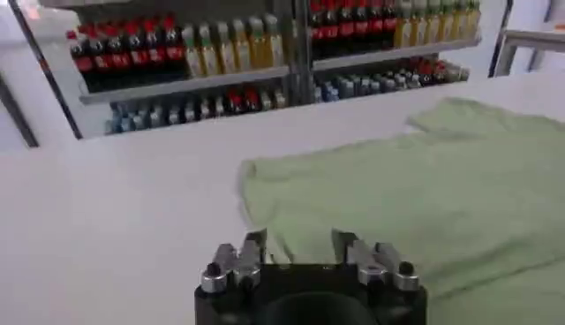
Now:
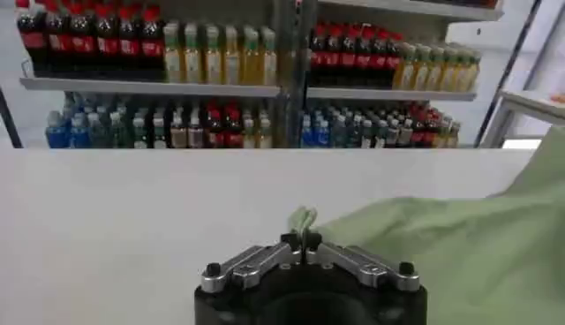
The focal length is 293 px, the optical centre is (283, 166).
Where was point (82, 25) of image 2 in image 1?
[117, 43]
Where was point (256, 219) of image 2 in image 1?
[273, 151]
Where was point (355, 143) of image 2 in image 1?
hidden
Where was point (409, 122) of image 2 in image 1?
[416, 77]
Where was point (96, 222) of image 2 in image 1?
[170, 166]
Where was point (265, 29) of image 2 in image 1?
[267, 15]
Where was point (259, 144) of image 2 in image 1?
hidden
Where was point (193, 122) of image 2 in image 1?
[218, 110]
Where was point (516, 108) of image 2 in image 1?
[520, 43]
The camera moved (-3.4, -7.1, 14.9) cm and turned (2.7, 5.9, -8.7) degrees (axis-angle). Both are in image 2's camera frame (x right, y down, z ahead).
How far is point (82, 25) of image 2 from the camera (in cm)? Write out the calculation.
In image 1: (117, 43)
Lens distortion: small
Without the rotation = (117, 43) rotated by (-2.7, -5.9, 8.7) degrees = (100, 25)
Shift in x = 100 - 82 = 18 px
Pixels from centre = 100 - 283 = -183 px
Depth = (focal length * move right - pixels from centre * move ahead) / shift = (293 * (-3.4) - (-183) * 14.9) / 18 = (-996.2 - (-2726.7)) / 18 = 1730.5 / 18 = 96.1 cm
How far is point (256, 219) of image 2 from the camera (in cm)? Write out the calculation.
In image 1: (273, 151)
Lens distortion: small
Without the rotation = (273, 151) rotated by (-2.7, -5.9, 8.7) degrees = (244, 161)
Shift in y = 161 - 219 = -58 px
Pixels from centre = 161 - 166 = -5 px
Depth = (focal length * move down - pixels from centre * move ahead) / shift = (293 * (-7.1) - (-5) * 14.9) / (-58) = (-2080.3 - (-74.5)) / (-58) = -2005.8 / (-58) = 34.6 cm
